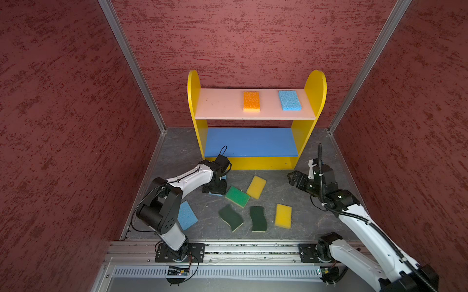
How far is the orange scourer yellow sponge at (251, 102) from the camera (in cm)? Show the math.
Opposite edges: (242, 102), (260, 102)
Real span ≈ 7.6 cm
Span in the image = 260 - 242 = 18 px
Focal length ≈ 180 px
Depth = focal length * real span / span in the image = 180 * 7.6 / 18 = 76.0 cm
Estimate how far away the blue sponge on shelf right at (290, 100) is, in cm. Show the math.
Opposite edges: (280, 100), (299, 100)
Real span ≈ 8.3 cm
Span in the image = 299 - 280 = 19 px
Depth = focal length * real span / span in the image = 180 * 8.3 / 19 = 78.6 cm
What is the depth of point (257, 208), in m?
0.878
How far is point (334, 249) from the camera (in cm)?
62.6
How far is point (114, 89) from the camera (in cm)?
79.5
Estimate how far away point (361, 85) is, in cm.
97.7
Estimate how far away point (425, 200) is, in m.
0.640
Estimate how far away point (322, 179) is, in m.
0.593
